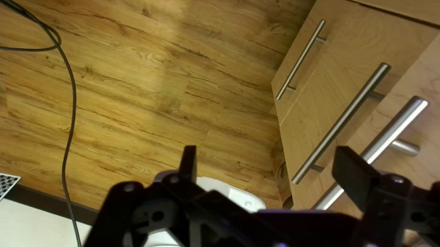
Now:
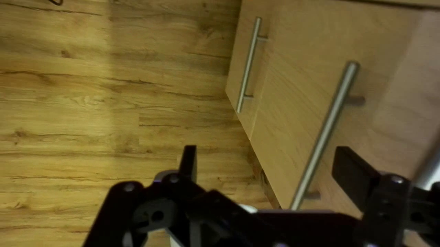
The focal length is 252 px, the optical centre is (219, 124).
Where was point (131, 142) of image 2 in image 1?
[173, 105]
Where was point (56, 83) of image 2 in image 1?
[130, 35]
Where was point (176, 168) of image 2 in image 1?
[204, 141]
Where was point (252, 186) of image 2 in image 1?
[267, 180]
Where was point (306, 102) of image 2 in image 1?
[340, 97]
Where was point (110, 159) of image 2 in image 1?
[151, 114]
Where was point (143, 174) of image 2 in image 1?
[174, 137]
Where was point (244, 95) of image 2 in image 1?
[287, 86]
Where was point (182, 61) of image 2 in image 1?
[240, 46]
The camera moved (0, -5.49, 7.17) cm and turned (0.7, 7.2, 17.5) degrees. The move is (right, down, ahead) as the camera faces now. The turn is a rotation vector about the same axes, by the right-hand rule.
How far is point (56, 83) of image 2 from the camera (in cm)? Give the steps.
Same point in image 1: (130, 35)
Lens distortion: small
With the camera's turn undone = (130, 35) rotated by (-0.7, -7.2, -17.5) degrees = (69, 71)
Parallax in x = 69 - 56 = 13 px
Pixels from centre = 69 - 219 = -150 px
Depth = (focal length · move right - pixels from centre · move ahead) / parallax = (252 · 0 - (-150) · 7.17) / 13 = (0 - (-1075.5)) / 13 = 1075.5 / 13 = 82.7 cm
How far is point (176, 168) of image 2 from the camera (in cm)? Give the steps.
Same point in image 1: (204, 141)
Lens distortion: small
With the camera's turn undone = (204, 141) rotated by (-0.7, -7.2, -17.5) degrees = (179, 153)
Parallax in y = 153 - 168 = -15 px
Pixels from centre = 153 - 124 = 29 px
Depth = (focal length · move down - pixels from centre · move ahead) / parallax = (252 · (-5.49) - 29 · 7.17) / (-15) = (-1383.48 - 207.93) / (-15) = -1591.41 / (-15) = 106.1 cm
